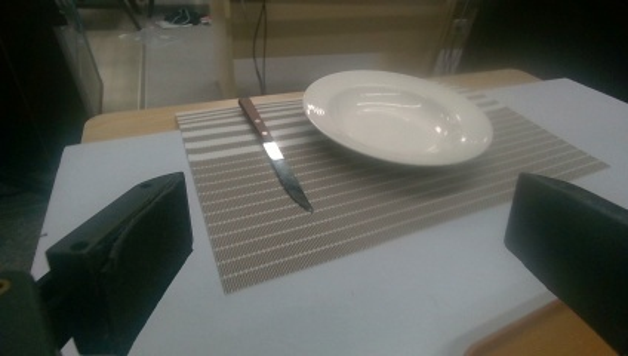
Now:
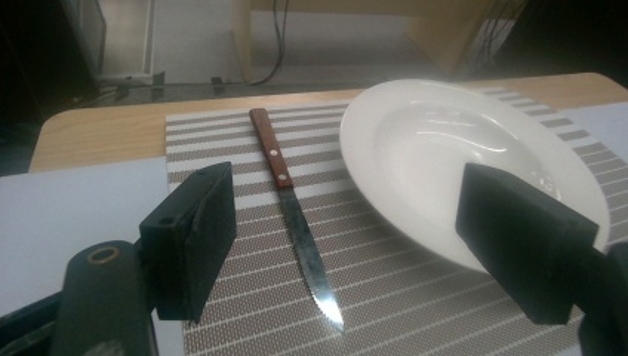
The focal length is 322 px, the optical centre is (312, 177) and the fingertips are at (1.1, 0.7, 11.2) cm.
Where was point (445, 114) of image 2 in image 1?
[384, 91]
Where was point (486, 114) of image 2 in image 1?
[414, 89]
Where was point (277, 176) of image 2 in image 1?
[261, 133]
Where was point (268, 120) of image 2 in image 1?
[252, 104]
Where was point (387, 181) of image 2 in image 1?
[341, 128]
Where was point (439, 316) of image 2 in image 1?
[381, 201]
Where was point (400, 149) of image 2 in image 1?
[352, 114]
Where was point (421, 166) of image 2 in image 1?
[368, 123]
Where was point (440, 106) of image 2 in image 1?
[381, 86]
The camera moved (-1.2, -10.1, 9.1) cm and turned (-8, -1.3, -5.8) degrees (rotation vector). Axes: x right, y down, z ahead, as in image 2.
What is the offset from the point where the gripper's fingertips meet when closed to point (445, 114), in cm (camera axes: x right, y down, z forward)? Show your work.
In image 1: (384, 91)
Lens distortion: small
With the camera's turn undone = (384, 91) rotated by (8, 1.3, 5.8) degrees = (406, 49)
Disparity in y = 49 - 114 = -65 px
Pixels from centre = 49 - 177 = -128 px
Depth = (focal length × move down - pixels from centre × move ahead) / disparity = (322 × (-10.1) - (-128) × 9.1) / (-65) = (-3252.2 - (-1164.8)) / (-65) = -2087.4 / (-65) = 32.1 cm
Right of the camera = (x - centre x) × depth / focal length = (445 - 312) × 32.1 / 322 = 13.3 cm
Down from the camera = (y - centre y) × depth / focal length = (114 - 177) × 32.1 / 322 = -6.3 cm
From the fingertips = (right, down, depth) - fingertips = (13.3, -6.3, 32.1) - (1.1, 0.7, 11.2) = (12.2, -7.0, 20.9) cm
If I closed now, would that point be between the fingertips? no
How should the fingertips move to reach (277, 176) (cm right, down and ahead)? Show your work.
In image 1: (261, 133)
Lens distortion: small
With the camera's turn undone = (261, 133) rotated by (8, 1.3, 5.8) degrees = (274, 82)
Disparity in y = 82 - 176 = -94 px
Pixels from centre = 82 - 177 = -95 px
Depth = (focal length × move down - pixels from centre × move ahead) / disparity = (322 × (-10.1) - (-95) × 9.1) / (-94) = (-3252.2 - (-864.5)) / (-94) = -2387.7 / (-94) = 25.4 cm
Right of the camera = (x - centre x) × depth / focal length = (277 - 312) × 25.4 / 322 = -2.8 cm
Down from the camera = (y - centre y) × depth / focal length = (176 - 177) × 25.4 / 322 = -0.1 cm
From the fingertips = (right, down, depth) - fingertips = (-2.8, -0.1, 25.4) - (1.1, 0.7, 11.2) = (-3.9, -0.8, 14.2) cm
If I closed now, would that point be between the fingertips? no
